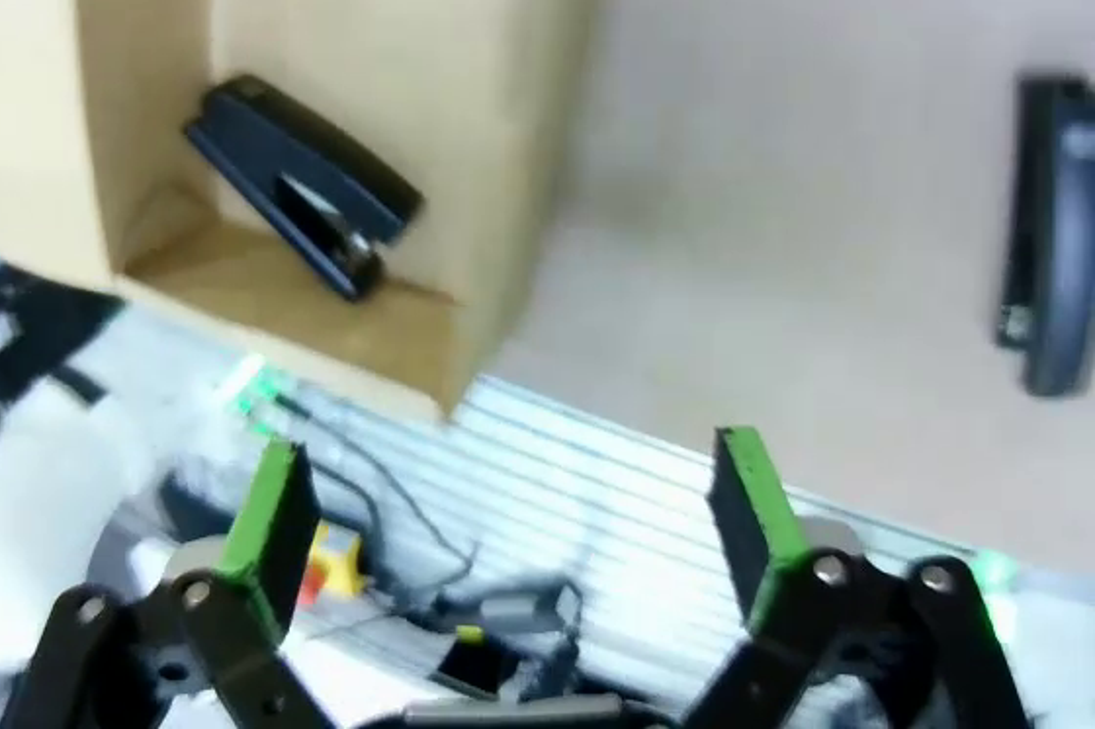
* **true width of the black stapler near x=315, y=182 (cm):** 5.5
